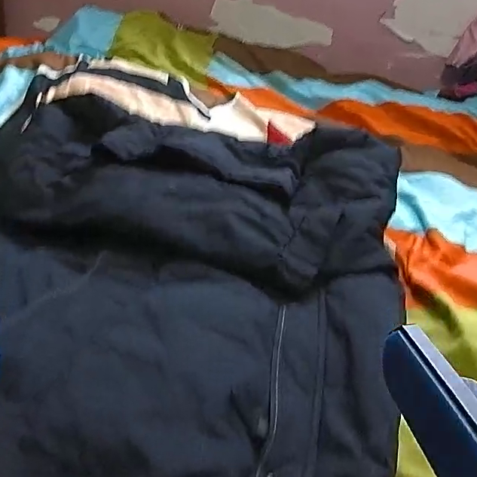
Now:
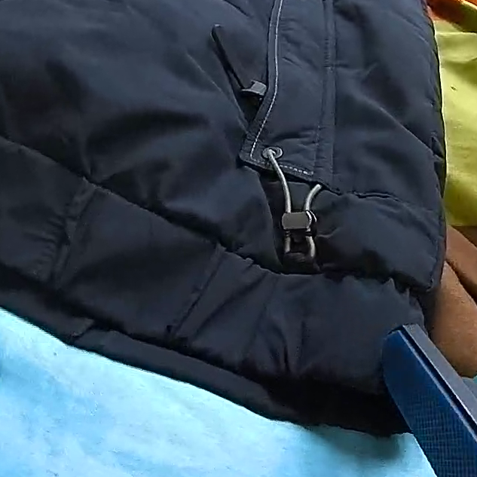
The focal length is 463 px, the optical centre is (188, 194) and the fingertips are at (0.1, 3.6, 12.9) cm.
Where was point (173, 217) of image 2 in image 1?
out of view
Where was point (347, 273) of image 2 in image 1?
out of view
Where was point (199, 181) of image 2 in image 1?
out of view
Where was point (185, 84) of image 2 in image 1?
[213, 443]
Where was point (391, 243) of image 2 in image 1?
out of view
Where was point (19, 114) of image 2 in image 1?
[106, 476]
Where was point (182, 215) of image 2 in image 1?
out of view
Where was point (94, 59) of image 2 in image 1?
[151, 434]
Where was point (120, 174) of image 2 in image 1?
out of view
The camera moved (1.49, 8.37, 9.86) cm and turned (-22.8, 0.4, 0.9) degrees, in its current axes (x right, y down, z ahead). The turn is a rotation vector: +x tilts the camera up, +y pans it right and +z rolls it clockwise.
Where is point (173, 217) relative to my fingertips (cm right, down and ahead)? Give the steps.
In image 1: out of view, so can't triangulate
Depth by eye ≈ 14.4 cm
Right of the camera = (x - centre x) · depth / focal length = (173 - 188) · 14.4 / 463 = -0.5 cm
Down from the camera = (y - centre y) · depth / focal length = (217 - 194) · 14.4 / 463 = 0.7 cm
Offset = (right, down, depth) - fingertips = (-0.5, 0.7, 14.4) - (0.1, 3.6, 12.9) = (-0.6, -2.9, 1.5) cm
Would closing now pinch that exact spot? no
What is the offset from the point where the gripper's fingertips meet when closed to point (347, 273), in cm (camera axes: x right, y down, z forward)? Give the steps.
In image 1: out of view, so can't triangulate
Depth by eye ≈ 13.6 cm
Right of the camera ≈ 4.9 cm
Down from the camera ≈ 2.4 cm
Offset = (right, down, depth) - fingertips = (4.9, 2.4, 13.6) - (0.1, 3.6, 12.9) = (4.8, -1.2, 0.7) cm
Would closing now pinch that exact spot? maybe
